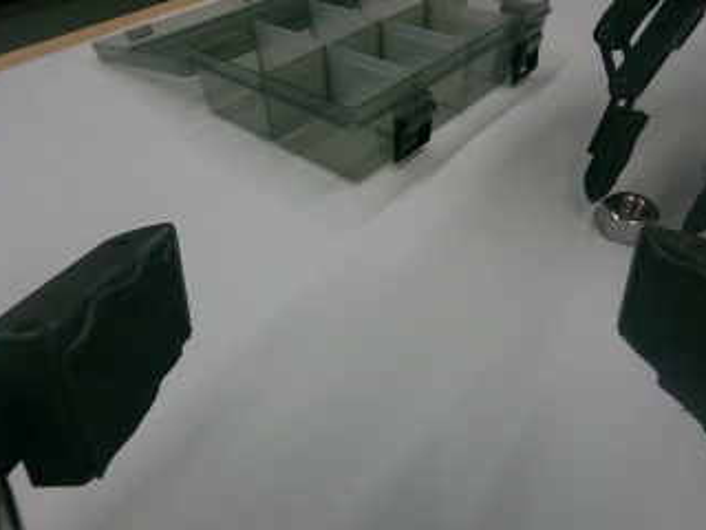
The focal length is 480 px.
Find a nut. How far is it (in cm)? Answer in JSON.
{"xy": [625, 213], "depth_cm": 20.9}
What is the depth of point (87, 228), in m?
0.226
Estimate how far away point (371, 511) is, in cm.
13.3
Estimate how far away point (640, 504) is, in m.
0.132
